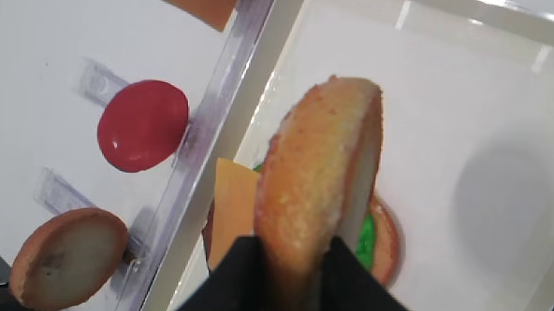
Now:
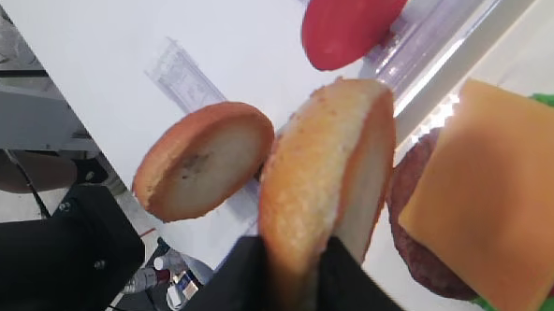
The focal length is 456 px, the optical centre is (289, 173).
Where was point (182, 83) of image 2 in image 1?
[62, 201]
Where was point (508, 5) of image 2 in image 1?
[244, 102]
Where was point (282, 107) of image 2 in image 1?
[134, 202]
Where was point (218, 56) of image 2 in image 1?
[84, 174]
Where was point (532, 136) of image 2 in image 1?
[247, 188]
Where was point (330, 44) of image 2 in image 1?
[134, 153]
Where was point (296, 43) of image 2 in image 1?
hidden
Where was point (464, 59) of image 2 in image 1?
[230, 142]
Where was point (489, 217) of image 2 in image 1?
hidden
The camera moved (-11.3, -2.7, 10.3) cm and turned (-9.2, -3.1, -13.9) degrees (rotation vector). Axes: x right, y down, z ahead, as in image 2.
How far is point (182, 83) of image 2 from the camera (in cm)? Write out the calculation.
In image 1: (62, 201)
Lens distortion: small
Corrected for the turn = (62, 201) rotated by (9.2, 3.1, 13.9) degrees = (98, 77)
Disparity in x = 98 - 182 = -84 px
Pixels from centre = 98 - 289 = -191 px
Depth = (focal length * move right - pixels from centre * move ahead) / disparity = (456 * (-11.3) - (-191) * 10.3) / (-84) = (-5152.8 - (-1967.3)) / (-84) = -3185.5 / (-84) = 37.9 cm
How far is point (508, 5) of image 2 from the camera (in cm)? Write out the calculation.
In image 1: (244, 102)
Lens distortion: small
Corrected for the turn = (244, 102) rotated by (9.2, 3.1, 13.9) degrees = (295, 19)
Disparity in x = 295 - 508 = -213 px
Pixels from centre = 295 - 289 = 6 px
Depth = (focal length * move right - pixels from centre * move ahead) / disparity = (456 * (-11.3) - 6 * 10.3) / (-213) = (-5152.8 - 61.8) / (-213) = -5214.6 / (-213) = 24.5 cm
